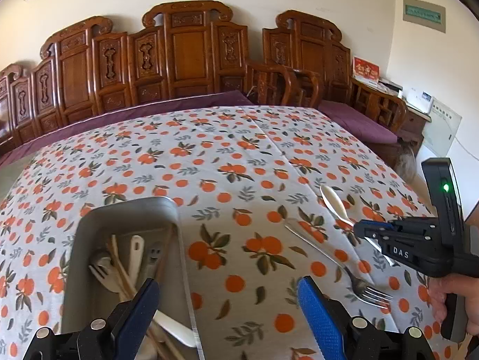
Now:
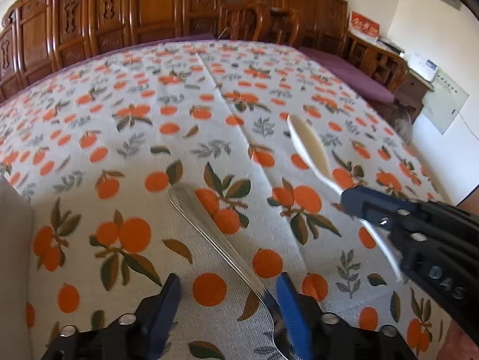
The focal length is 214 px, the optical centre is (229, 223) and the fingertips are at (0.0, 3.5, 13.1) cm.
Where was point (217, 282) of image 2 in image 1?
[320, 265]
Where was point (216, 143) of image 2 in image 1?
[299, 195]
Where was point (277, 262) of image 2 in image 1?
[345, 255]
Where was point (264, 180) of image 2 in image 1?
[330, 216]
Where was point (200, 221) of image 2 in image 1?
[305, 237]
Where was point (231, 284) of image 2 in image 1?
[327, 265]
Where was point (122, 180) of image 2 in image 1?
[251, 215]
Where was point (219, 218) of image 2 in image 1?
[313, 235]
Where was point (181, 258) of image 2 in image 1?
[301, 255]
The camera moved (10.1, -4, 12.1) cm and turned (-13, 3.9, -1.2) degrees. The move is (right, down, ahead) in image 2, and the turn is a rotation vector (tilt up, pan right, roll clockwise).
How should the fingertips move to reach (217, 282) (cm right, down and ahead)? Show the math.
Same point in image 1: (320, 265)
Lens distortion: too large to triangulate
Depth ≈ 12.9 cm
Right of the camera = (x − centre x) × depth / focal length = (217 − 229) × 12.9 / 214 = -0.7 cm
Down from the camera = (y − centre y) × depth / focal length = (282 − 223) × 12.9 / 214 = 3.6 cm
Offset = (right, down, depth) − fingertips = (-0.7, 3.6, 12.9) − (0.0, 3.5, 13.1) = (-0.7, 0.1, -0.2) cm
Between the fingers? yes
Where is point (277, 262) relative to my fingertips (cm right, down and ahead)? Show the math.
Same point in image 1: (345, 255)
Lens distortion: too large to triangulate
Depth ≈ 13.9 cm
Right of the camera = (x − centre x) × depth / focal length = (277 − 229) × 13.9 / 214 = 3.1 cm
Down from the camera = (y − centre y) × depth / focal length = (262 − 223) × 13.9 / 214 = 2.5 cm
Offset = (right, down, depth) − fingertips = (3.1, 2.5, 13.9) − (0.0, 3.5, 13.1) = (3.1, -1.0, 0.8) cm
Between the fingers? maybe
